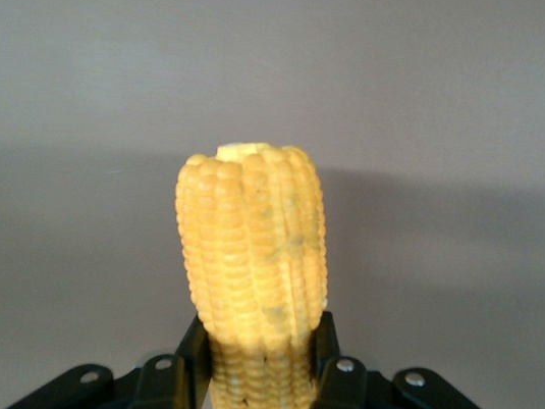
[request] Need depth of the surface at (446,364) from the camera. Reply in plain English.
[reply] Depth: 9.9 inches.
[request] What is the direct line distance between the surface at (292,240) and the surface at (223,164)? Reply in plain English.
[reply] Just about 1.3 inches.
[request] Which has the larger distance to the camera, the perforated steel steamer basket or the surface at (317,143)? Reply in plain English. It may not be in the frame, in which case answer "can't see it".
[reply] can't see it
